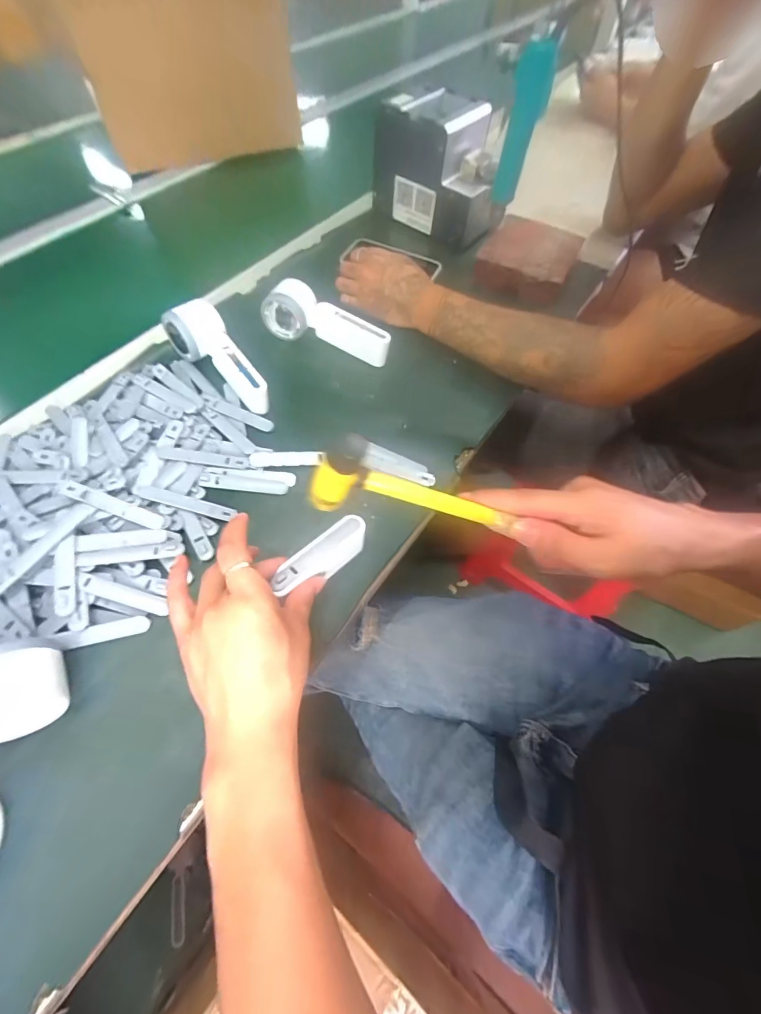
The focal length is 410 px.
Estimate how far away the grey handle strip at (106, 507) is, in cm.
38.9
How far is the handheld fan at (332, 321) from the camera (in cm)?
53.1
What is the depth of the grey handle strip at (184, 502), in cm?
40.9
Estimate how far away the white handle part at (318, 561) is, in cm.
36.3
